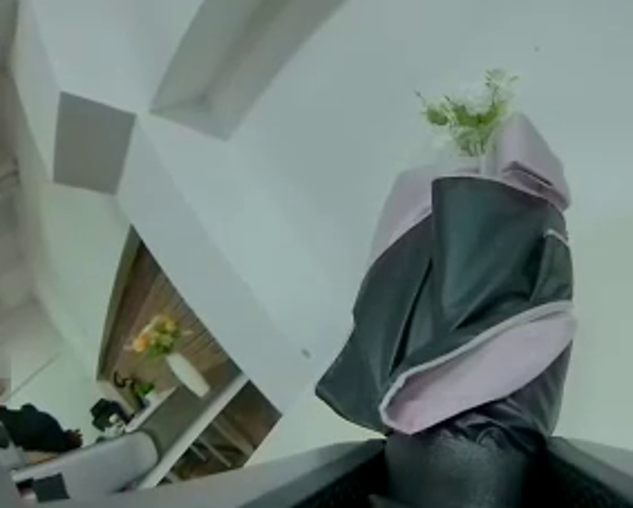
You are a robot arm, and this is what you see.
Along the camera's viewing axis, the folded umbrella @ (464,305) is 9.4 cm out.
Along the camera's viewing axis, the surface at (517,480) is 7.5 cm out.
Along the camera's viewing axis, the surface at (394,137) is 66.0 cm out.
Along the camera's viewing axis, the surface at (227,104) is 91.9 cm out.
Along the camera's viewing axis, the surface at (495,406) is 8.3 cm out.
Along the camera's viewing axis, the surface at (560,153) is 46.3 cm out.
